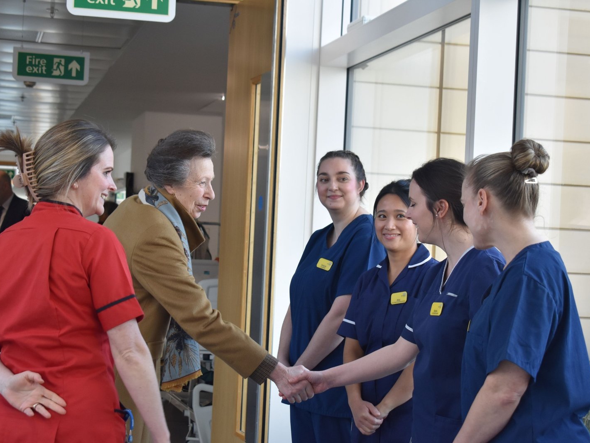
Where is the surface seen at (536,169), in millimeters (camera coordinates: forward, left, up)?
(1661, -583, 126)

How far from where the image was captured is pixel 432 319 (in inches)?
76.8

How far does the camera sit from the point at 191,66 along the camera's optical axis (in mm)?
8220

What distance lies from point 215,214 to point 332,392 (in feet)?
26.0

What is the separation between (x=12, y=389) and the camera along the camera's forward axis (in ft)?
5.06

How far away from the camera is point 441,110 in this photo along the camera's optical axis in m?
3.12

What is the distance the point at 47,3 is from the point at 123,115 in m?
6.60

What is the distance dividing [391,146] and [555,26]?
4.10 feet

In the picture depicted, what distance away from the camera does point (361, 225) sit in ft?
9.26

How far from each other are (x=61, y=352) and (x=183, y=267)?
0.59m

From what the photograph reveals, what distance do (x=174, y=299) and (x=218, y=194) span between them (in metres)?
8.12

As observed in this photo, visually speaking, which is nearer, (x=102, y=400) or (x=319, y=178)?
(x=102, y=400)

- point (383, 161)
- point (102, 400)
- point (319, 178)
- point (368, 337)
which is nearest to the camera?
point (102, 400)

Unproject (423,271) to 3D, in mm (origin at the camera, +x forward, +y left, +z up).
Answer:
(2450, -459, -180)

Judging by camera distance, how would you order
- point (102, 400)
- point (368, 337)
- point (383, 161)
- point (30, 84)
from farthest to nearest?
point (30, 84) > point (383, 161) > point (368, 337) > point (102, 400)

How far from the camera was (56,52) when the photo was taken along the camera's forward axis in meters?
6.02

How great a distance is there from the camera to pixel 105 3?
140 inches

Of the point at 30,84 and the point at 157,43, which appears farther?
the point at 30,84

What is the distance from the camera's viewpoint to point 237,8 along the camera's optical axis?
4353mm

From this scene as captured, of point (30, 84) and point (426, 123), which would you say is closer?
point (426, 123)

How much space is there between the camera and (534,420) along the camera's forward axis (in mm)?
1540

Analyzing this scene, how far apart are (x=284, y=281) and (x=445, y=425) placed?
6.65 feet

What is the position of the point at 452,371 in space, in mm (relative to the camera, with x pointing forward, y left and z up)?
(1894, -434, -414)
